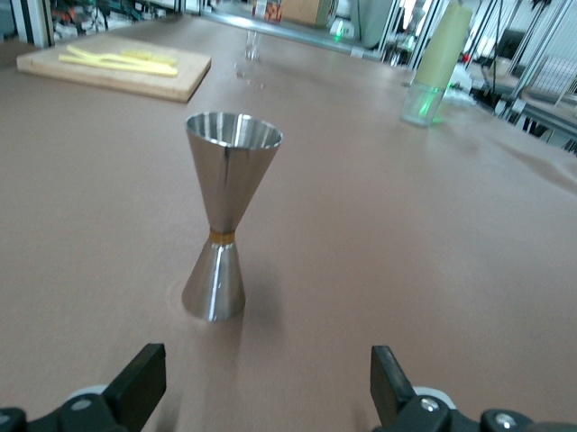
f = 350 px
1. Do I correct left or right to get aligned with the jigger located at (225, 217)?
Left.
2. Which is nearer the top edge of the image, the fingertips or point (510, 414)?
The fingertips.
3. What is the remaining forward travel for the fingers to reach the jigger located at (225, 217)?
26mm.
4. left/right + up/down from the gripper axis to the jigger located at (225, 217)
Left by 24mm, then up by 62mm.
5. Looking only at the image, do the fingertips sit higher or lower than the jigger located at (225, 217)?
Lower.
